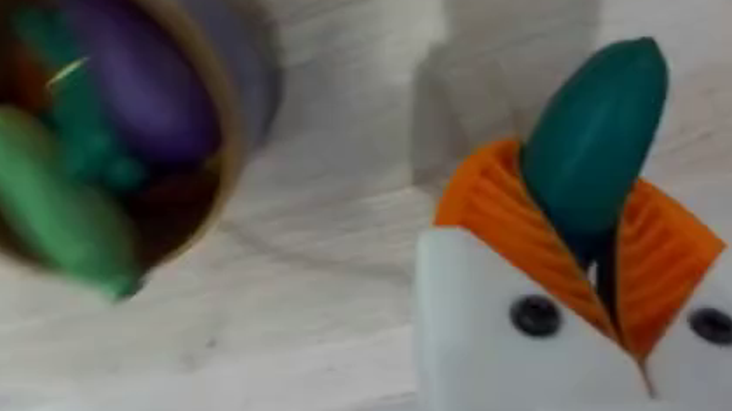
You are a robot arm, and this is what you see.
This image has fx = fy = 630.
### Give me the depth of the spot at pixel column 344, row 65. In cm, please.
about 33.4 cm

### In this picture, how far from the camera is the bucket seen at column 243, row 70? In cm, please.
about 28.6 cm

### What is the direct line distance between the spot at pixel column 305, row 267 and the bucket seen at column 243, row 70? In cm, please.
about 12.8 cm

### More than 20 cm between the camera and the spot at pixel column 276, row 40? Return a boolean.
true

